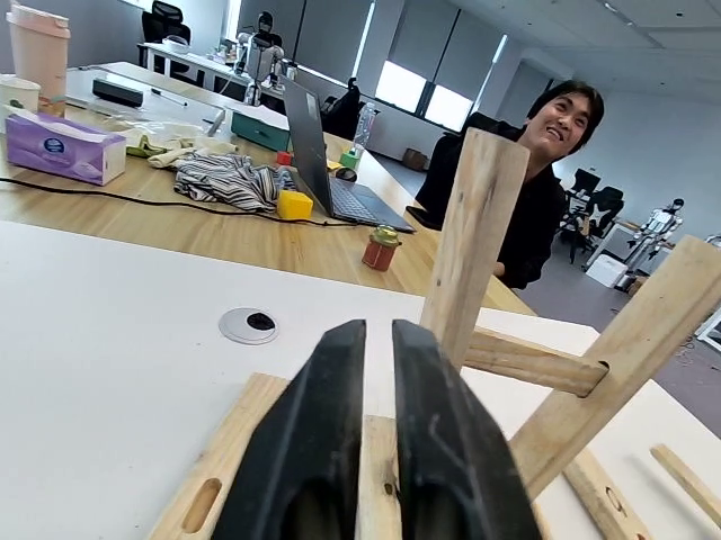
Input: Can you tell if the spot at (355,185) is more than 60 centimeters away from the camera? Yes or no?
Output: Yes
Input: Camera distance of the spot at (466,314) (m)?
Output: 0.169
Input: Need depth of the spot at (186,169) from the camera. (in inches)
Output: 24.1
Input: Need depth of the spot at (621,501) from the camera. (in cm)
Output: 29.8
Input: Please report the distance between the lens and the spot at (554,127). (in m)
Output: 0.938
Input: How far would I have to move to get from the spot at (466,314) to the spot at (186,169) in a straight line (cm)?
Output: 62.9
